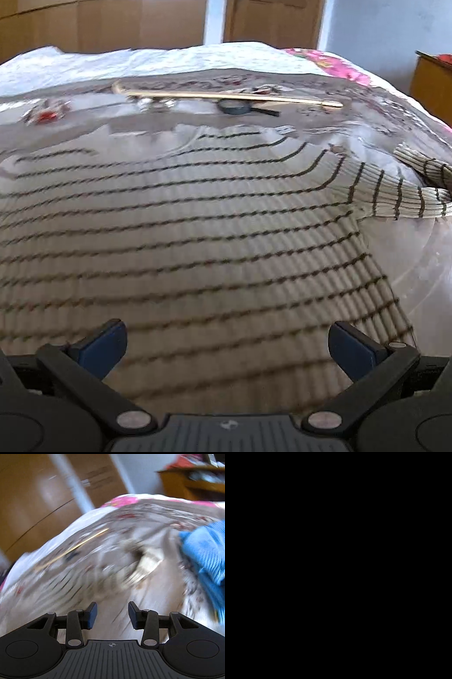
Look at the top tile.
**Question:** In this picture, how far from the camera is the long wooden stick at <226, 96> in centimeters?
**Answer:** 61.3 cm

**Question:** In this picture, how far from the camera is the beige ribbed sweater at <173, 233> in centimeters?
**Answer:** 28.5 cm

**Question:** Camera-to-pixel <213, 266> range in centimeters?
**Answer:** 25.9 cm

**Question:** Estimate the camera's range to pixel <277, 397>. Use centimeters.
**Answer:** 17.3 cm

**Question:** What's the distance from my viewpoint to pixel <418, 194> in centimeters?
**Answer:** 33.2 cm

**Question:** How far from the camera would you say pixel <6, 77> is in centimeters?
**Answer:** 72.4 cm

